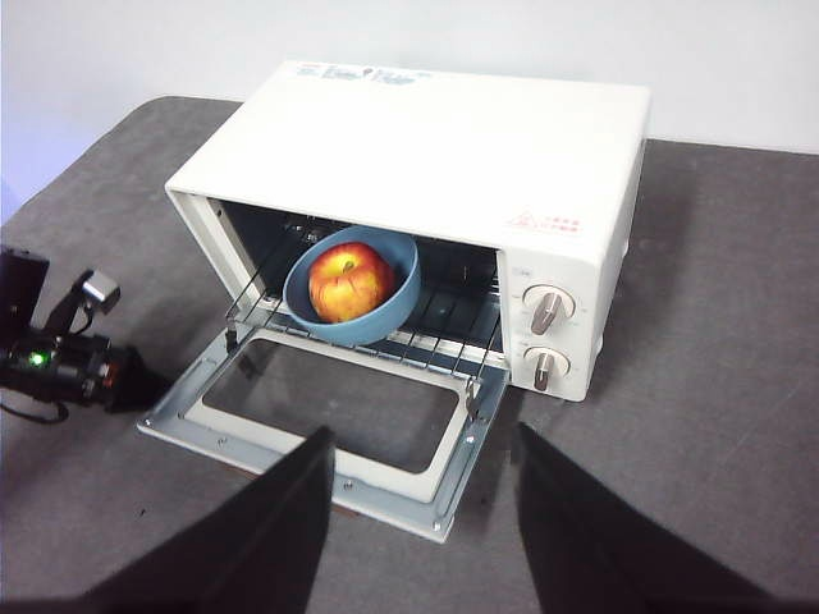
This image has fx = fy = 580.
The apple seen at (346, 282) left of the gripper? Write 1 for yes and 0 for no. 1
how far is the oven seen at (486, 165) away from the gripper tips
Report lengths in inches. 14 in.
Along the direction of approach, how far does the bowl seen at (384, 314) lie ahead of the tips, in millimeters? 306 mm.
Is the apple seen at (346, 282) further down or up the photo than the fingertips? Up.
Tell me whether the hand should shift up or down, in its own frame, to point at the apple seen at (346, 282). Down.
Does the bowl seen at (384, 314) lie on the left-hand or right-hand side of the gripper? Left.
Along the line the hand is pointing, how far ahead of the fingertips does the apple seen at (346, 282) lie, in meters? 0.33 m.
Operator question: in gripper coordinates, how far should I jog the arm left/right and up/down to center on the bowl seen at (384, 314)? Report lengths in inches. Left by 1 in, down by 4 in.
